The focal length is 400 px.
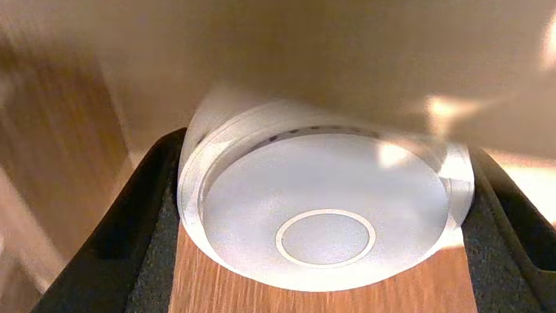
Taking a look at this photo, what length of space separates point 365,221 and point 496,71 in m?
0.092

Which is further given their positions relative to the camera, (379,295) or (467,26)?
(379,295)

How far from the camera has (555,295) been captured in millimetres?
72

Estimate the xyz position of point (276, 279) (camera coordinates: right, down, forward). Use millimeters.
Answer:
(-1, 38, 122)

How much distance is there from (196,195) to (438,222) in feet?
0.213

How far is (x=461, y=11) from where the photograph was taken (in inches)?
5.36

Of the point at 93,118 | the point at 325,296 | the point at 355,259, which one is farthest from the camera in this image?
the point at 325,296

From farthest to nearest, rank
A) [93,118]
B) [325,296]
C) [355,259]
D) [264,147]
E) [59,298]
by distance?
[325,296] > [93,118] > [355,259] > [264,147] > [59,298]

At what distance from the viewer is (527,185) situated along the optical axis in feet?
0.632

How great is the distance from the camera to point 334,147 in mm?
91

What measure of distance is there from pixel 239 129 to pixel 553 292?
0.072m

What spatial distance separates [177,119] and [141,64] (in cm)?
2.7

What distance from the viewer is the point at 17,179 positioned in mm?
105

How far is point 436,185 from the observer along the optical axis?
9.8 cm

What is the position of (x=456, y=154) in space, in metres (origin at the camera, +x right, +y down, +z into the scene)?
(0.045, -0.001, 0.099)

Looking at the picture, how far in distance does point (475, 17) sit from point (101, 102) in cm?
14.2

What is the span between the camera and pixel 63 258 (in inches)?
4.93

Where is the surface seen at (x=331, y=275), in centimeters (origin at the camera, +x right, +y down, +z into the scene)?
(1.6, 3.6, 12.1)

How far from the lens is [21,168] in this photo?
0.107 meters

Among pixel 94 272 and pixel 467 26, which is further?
pixel 467 26

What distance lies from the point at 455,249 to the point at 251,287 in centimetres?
11.4

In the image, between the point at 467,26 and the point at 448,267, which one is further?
the point at 448,267

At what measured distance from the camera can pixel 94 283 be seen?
73mm
